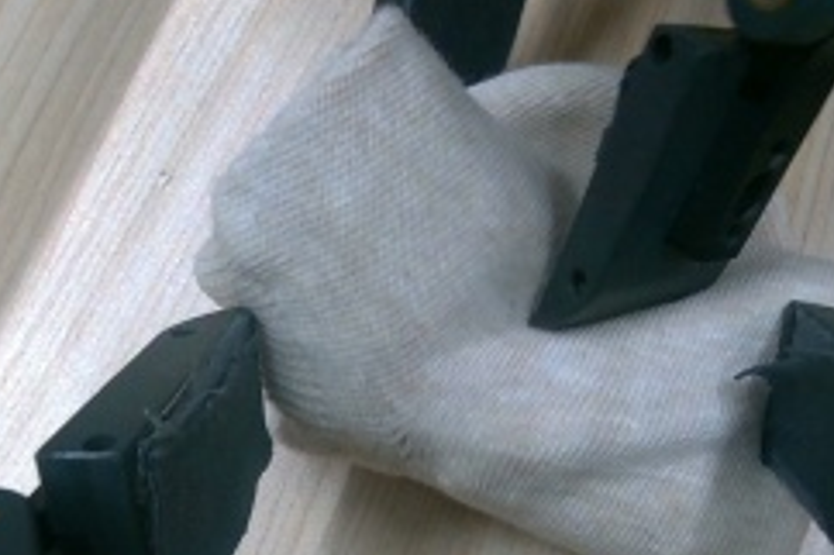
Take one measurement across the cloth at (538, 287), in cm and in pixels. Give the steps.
Physical size ≈ 6.0 cm
Edges: (458, 497), (620, 75)
Size in pixels = √((620 − 458)² + (497 − 75)²) = 452 px
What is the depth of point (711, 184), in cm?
8.6
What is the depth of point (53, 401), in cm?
12.7
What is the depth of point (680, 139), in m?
0.082
